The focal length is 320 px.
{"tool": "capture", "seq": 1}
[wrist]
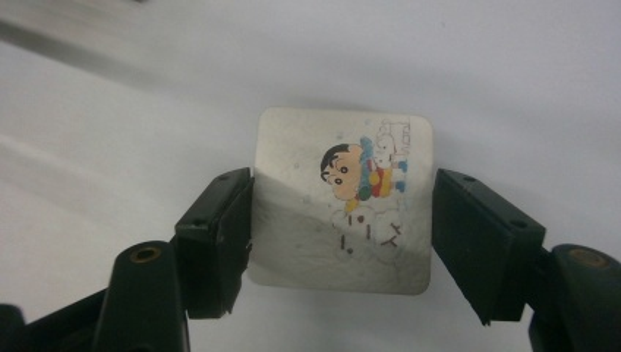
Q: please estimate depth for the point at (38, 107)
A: Approximately 16.6 centimeters.
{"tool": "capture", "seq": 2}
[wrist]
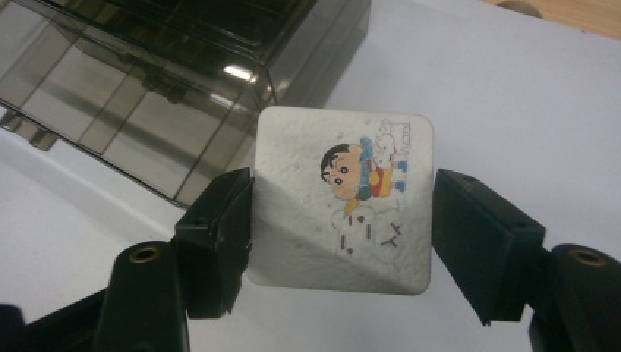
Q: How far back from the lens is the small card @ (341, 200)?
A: Approximately 8.6 centimeters.
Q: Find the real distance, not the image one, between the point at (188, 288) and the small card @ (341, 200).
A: Approximately 4.3 centimeters.
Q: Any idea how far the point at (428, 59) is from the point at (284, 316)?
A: Approximately 23.2 centimeters.
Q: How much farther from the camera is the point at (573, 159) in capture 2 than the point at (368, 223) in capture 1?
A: 14.5 centimeters.
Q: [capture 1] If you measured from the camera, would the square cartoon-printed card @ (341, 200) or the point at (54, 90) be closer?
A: The square cartoon-printed card @ (341, 200).
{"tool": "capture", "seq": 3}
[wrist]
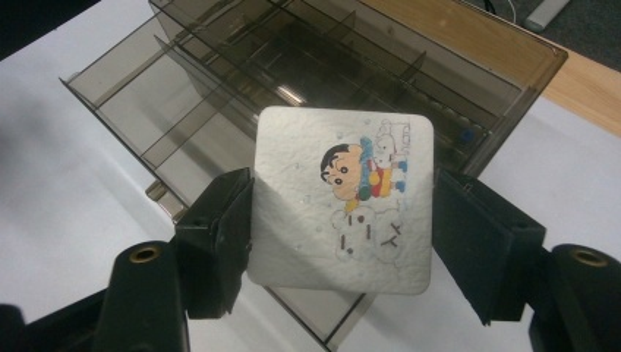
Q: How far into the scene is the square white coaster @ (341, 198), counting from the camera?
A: Approximately 8.6 centimeters.
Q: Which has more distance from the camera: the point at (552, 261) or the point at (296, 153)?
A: The point at (296, 153).
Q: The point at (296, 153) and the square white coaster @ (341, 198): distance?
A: Approximately 1.8 centimeters.
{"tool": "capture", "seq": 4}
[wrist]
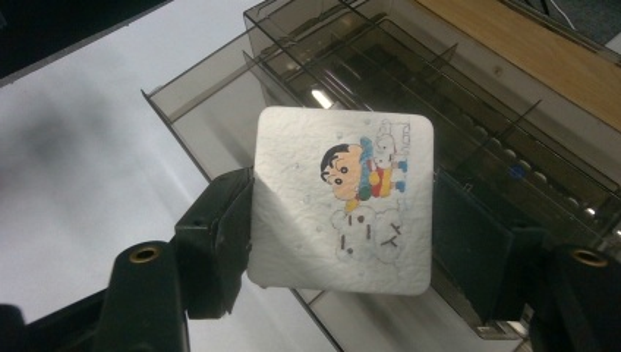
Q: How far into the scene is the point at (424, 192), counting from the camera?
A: Approximately 8.7 centimeters.
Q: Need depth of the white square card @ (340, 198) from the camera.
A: Approximately 8.6 centimeters.
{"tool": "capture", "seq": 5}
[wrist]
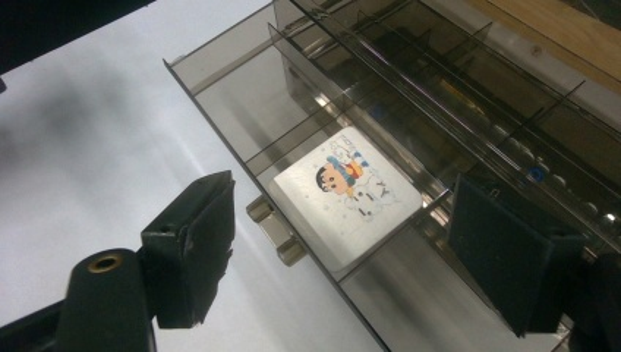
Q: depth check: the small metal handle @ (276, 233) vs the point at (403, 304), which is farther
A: The point at (403, 304).
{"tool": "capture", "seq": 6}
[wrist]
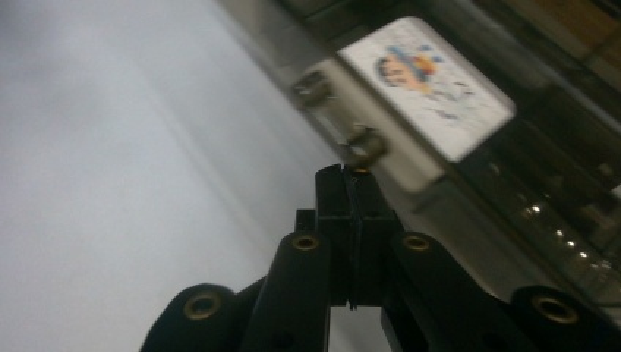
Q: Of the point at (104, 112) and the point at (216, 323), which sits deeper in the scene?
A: The point at (104, 112).
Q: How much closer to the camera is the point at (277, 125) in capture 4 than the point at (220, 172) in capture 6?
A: 8.7 centimeters.
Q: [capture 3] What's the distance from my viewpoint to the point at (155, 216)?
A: Approximately 26.0 centimeters.
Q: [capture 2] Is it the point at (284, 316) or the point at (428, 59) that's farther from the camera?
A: The point at (428, 59).
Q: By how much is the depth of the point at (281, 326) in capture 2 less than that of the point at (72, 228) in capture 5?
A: 3.2 centimeters.
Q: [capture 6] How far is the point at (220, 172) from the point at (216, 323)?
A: Approximately 13.0 centimeters.
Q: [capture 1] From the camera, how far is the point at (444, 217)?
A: Approximately 8.8 centimeters.
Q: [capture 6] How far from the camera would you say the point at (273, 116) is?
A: Approximately 19.4 centimeters.
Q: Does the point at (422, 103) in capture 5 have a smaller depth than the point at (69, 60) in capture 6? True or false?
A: True.
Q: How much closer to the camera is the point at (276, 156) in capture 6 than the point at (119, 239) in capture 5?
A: 4.9 centimeters.
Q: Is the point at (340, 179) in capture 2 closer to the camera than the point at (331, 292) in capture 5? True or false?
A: True.
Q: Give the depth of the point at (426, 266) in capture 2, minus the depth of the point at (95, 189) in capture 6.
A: -8.2 centimeters.
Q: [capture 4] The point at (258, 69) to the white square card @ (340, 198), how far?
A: Approximately 17.3 centimeters.
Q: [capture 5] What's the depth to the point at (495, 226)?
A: Approximately 7.5 centimeters.
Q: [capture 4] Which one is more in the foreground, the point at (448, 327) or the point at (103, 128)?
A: The point at (448, 327).
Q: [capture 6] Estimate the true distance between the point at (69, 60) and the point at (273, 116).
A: Approximately 12.9 centimeters.
